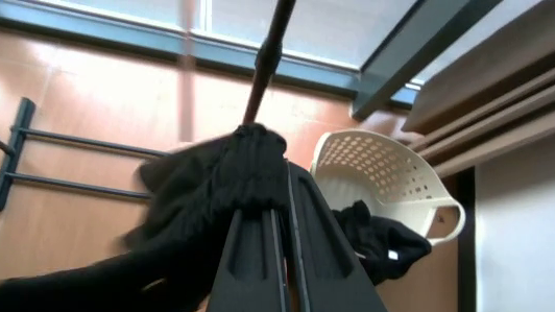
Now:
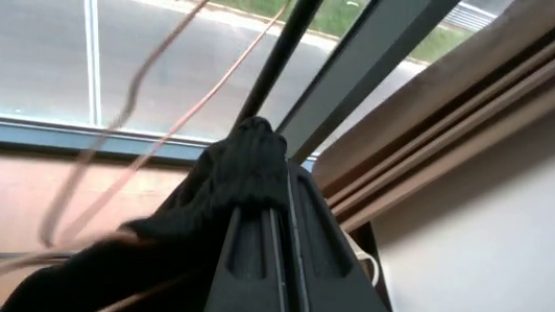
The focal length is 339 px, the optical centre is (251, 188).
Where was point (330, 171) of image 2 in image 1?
[433, 103]
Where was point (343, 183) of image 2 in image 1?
[447, 118]
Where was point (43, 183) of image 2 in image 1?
[136, 82]
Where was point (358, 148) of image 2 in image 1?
[475, 76]
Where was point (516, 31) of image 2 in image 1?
out of view
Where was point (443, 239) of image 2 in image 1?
out of view
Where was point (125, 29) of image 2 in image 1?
out of view
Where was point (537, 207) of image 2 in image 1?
out of view
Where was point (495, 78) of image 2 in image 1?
out of view
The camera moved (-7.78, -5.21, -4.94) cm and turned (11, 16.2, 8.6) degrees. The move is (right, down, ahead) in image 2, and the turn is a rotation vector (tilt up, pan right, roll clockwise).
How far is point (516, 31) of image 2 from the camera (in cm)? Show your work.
Same point in image 1: out of view, so can't triangulate
Depth by eye ≈ 80.1 cm
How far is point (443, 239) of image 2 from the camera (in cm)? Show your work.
Same point in image 1: out of view, so can't triangulate
Depth by eye ≈ 124.7 cm
